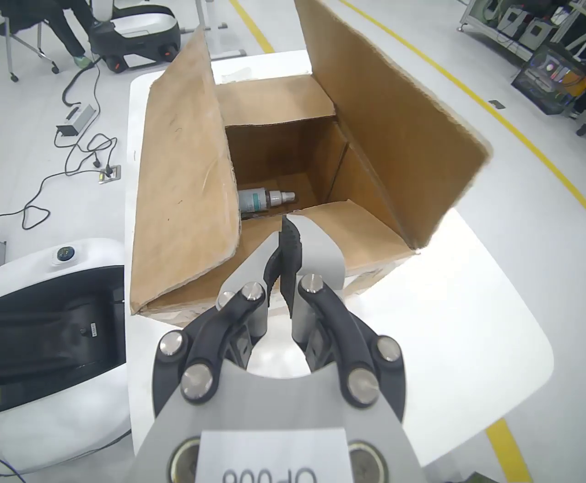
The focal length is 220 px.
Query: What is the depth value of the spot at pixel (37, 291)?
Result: 57.5 cm.
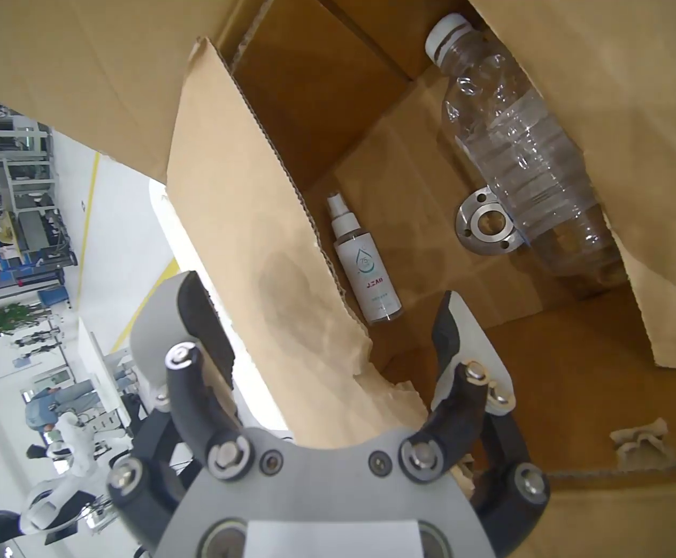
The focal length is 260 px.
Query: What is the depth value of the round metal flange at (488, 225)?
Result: 21.5 cm.
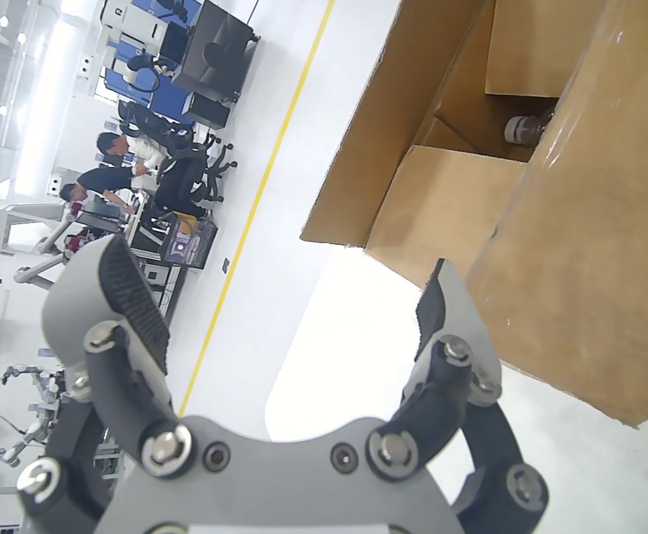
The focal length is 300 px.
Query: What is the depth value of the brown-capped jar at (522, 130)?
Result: 34.2 cm.
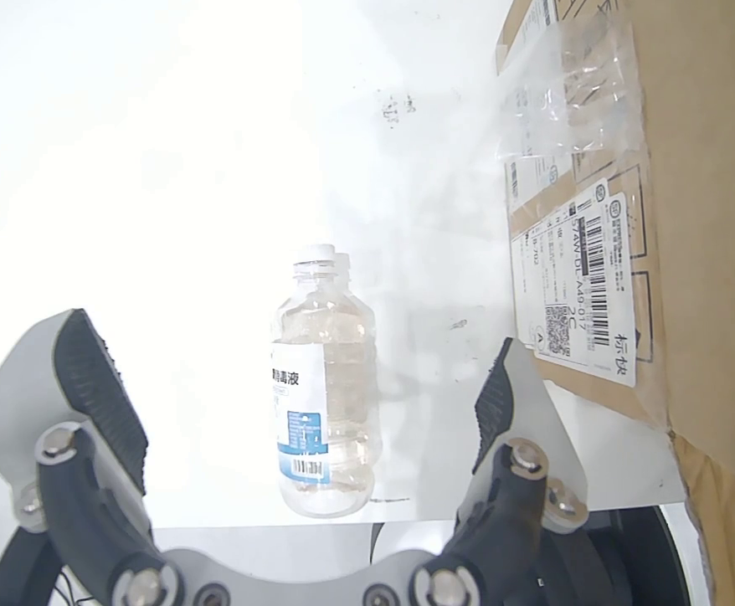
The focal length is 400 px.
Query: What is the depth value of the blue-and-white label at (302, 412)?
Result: 24.7 cm.
